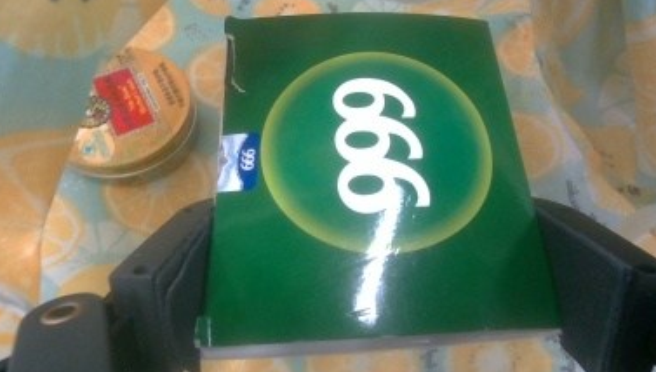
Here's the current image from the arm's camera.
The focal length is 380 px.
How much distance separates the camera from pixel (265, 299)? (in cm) 6.8 cm
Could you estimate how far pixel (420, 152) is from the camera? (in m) 0.080 m
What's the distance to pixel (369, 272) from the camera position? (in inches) 2.8 in
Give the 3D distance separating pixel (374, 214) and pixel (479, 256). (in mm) 23 mm
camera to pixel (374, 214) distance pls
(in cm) 7.5 cm
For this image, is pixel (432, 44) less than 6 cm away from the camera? No
